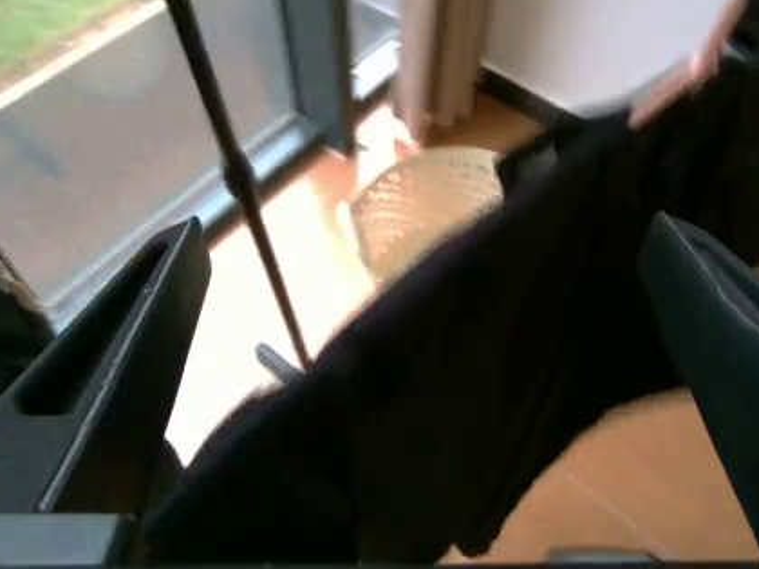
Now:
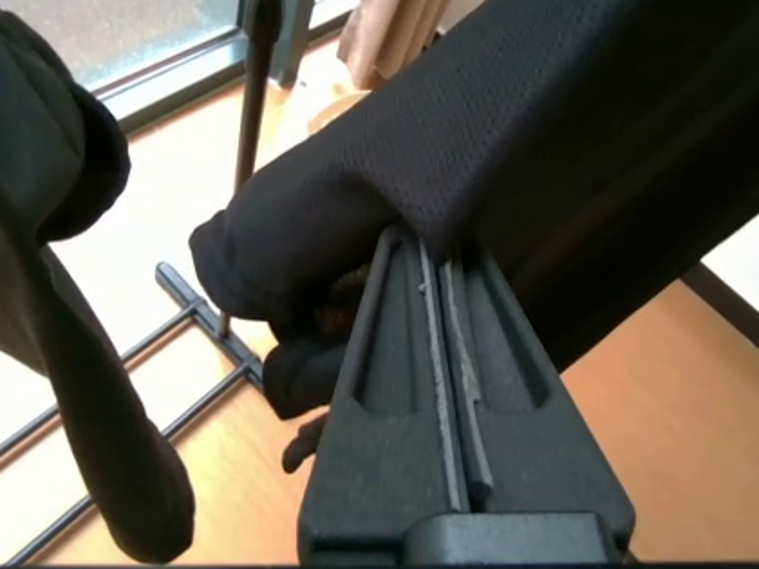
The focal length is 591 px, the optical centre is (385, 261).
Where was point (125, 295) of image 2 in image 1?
[233, 375]
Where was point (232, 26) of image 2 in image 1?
[290, 113]
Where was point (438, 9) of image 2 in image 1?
[475, 51]
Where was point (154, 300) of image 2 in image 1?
[258, 376]
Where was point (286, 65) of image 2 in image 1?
[343, 137]
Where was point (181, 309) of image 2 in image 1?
[281, 381]
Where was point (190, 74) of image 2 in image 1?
[263, 166]
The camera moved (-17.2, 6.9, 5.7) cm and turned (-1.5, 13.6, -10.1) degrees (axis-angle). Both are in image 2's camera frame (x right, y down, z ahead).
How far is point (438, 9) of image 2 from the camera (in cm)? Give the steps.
Match in image 1: (475, 51)
Lens distortion: small
Corrected for the turn = (475, 51) rotated by (1.5, -13.6, 10.1) degrees = (371, 43)
Disparity in x = 371 − 438 = -67 px
Pixels from centre = 371 − 385 = -14 px
Depth = (focal length × move right − pixels from centre × move ahead) ÷ disparity = (591 × (-17.2) − (-14) × 5.7) ÷ (-67) = (-10165.2 − (-79.8)) ÷ (-67) = -10085.4 ÷ (-67) = 150.5 cm
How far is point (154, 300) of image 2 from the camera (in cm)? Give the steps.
Match in image 1: (258, 376)
Lens distortion: small
Corrected for the turn = (258, 376) rotated by (1.5, -13.6, 10.1) degrees = (83, 330)
Disparity in x = 83 − 154 = -71 px
Pixels from centre = 83 − 385 = -302 px
Depth = (focal length × move right − pixels from centre × move ahead) ÷ disparity = (591 × (-17.2) − (-302) × 5.7) ÷ (-71) = (-10165.2 − (-1721.4)) ÷ (-71) = -8443.8 ÷ (-71) = 118.9 cm
